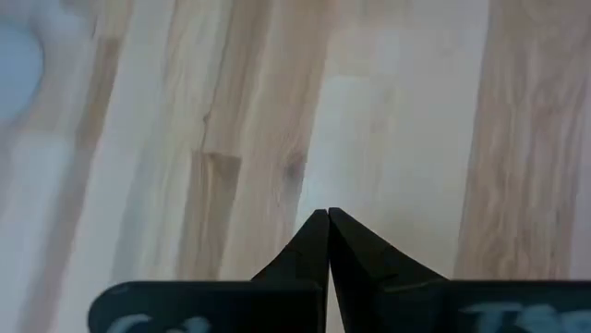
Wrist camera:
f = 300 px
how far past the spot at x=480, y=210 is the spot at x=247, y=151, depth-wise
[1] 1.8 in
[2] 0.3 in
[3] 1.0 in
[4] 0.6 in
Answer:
[1]
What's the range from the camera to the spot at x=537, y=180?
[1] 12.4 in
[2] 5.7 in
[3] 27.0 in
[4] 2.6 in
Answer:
[2]
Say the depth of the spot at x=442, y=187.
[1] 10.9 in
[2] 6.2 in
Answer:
[2]
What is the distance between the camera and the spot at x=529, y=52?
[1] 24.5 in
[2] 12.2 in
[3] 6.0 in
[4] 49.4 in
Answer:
[3]
